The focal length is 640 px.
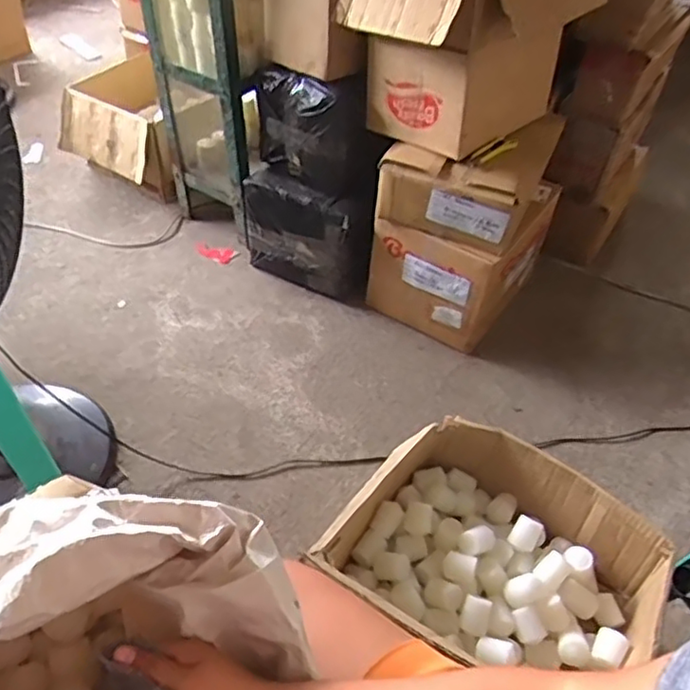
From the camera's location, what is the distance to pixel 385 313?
1.617m

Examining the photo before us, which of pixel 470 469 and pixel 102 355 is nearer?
pixel 470 469

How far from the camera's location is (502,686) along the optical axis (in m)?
0.409

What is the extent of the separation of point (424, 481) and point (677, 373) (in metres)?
0.950

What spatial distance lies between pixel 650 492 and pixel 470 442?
627 mm

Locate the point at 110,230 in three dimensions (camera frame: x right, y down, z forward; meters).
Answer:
(-0.666, -0.324, 1.814)

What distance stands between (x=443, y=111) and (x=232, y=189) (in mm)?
671

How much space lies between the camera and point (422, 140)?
4.418 feet

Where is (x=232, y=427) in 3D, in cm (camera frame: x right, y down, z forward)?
(-23.7, 17.5, 133.4)

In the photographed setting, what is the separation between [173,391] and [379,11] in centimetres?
86.0

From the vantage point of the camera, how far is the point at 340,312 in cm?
161.8

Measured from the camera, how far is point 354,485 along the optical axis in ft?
4.116

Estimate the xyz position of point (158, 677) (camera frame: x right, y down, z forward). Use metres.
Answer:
(-0.124, 0.222, 0.416)

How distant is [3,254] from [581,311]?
1.350m

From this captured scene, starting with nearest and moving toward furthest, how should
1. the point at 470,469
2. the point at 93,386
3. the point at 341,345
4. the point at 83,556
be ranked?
the point at 83,556 < the point at 470,469 < the point at 93,386 < the point at 341,345

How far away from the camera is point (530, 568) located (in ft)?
2.885

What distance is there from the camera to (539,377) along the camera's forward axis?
1.522 metres

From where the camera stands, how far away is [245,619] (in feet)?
1.497

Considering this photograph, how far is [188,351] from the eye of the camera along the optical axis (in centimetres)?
149.2

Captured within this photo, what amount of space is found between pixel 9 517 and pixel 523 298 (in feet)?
4.464

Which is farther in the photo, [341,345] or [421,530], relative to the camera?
[341,345]

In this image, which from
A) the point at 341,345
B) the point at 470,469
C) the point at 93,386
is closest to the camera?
the point at 470,469

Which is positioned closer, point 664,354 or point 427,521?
point 427,521
